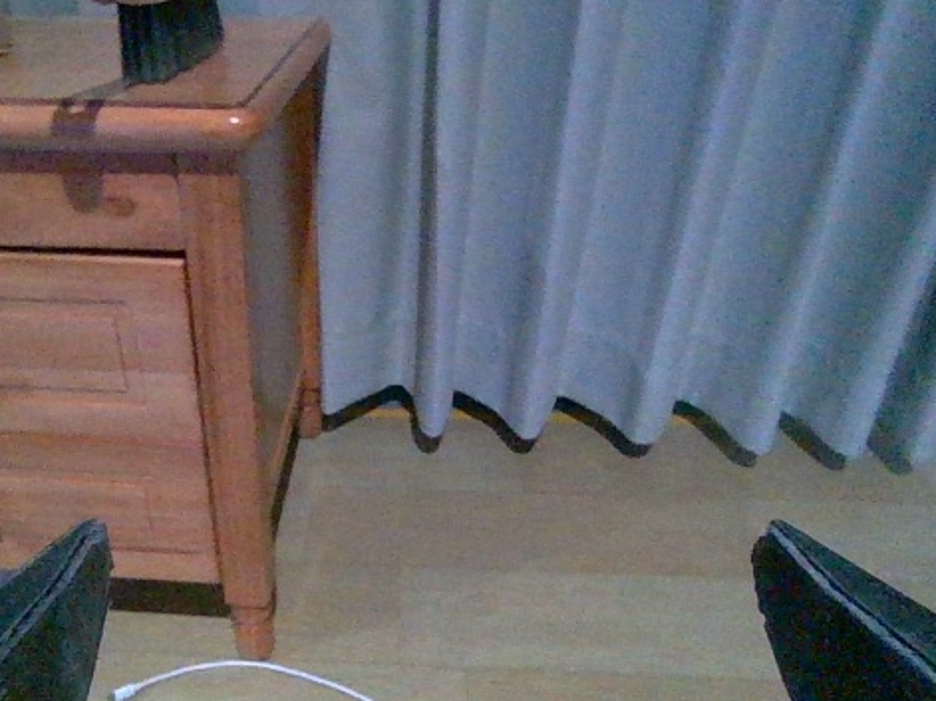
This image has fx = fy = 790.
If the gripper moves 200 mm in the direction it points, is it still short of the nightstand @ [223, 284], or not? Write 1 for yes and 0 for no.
1
